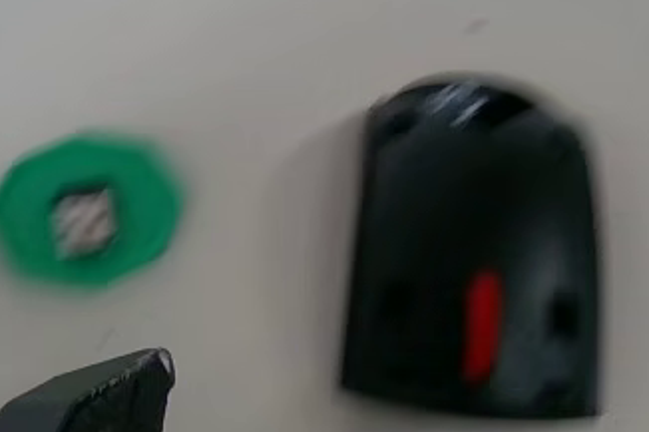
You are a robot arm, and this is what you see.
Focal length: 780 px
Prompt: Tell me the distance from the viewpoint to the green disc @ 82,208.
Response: 0.20 m

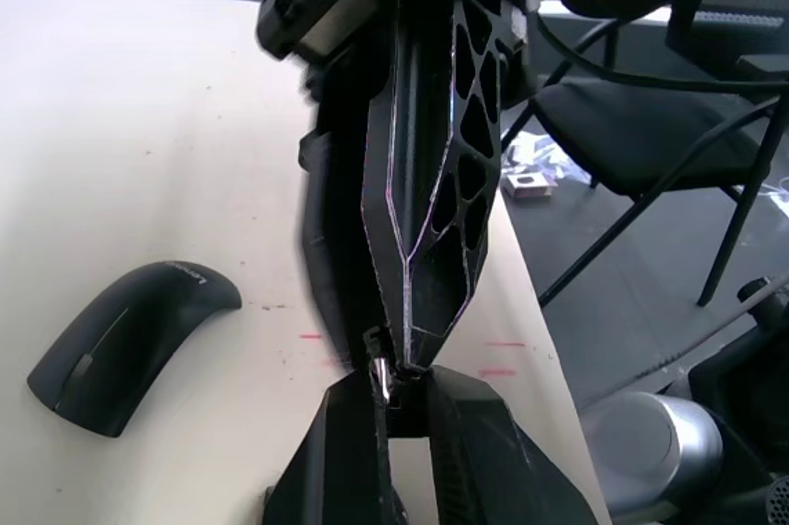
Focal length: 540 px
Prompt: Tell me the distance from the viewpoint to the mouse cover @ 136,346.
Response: 0.25 m

